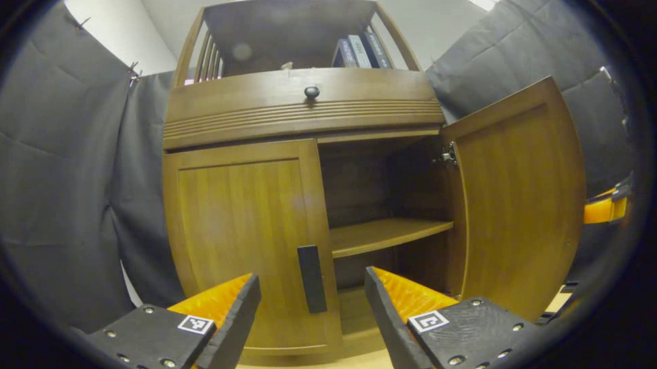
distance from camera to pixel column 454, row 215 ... 16.5in.
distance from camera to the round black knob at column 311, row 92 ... 14.0in.
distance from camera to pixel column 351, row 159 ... 28.5in.
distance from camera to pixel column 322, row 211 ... 14.0in.
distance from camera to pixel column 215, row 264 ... 12.2in.
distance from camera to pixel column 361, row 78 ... 15.8in.
